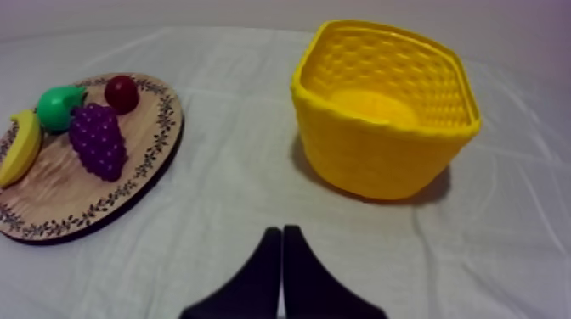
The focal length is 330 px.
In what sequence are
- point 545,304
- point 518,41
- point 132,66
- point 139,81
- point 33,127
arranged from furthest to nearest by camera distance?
point 518,41, point 132,66, point 139,81, point 33,127, point 545,304

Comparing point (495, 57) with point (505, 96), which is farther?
point (495, 57)

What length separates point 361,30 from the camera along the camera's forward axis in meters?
0.408

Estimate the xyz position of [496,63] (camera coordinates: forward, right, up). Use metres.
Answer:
(0.608, 0.445, 0.217)

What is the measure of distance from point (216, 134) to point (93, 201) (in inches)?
6.62

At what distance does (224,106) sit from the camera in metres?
0.433

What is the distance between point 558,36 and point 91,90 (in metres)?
0.933

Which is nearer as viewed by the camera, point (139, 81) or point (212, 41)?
point (139, 81)

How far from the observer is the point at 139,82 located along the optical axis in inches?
17.66

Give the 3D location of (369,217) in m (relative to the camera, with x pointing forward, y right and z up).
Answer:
(0.322, 0.074, -0.056)

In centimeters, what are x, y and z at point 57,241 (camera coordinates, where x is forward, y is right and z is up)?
(26.8, -24.4, -8.2)

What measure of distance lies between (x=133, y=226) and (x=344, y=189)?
8.49 inches

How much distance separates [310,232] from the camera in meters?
0.307

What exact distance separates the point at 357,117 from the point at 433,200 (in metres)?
0.154

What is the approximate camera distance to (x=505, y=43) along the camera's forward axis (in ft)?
1.891

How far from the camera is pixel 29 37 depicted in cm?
63.2

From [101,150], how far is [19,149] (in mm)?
142

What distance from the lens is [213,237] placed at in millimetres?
295

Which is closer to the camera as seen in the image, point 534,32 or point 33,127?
point 33,127

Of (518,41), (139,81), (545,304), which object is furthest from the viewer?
(518,41)

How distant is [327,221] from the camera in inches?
12.45

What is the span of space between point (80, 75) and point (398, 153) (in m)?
0.540

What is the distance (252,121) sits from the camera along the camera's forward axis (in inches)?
16.33
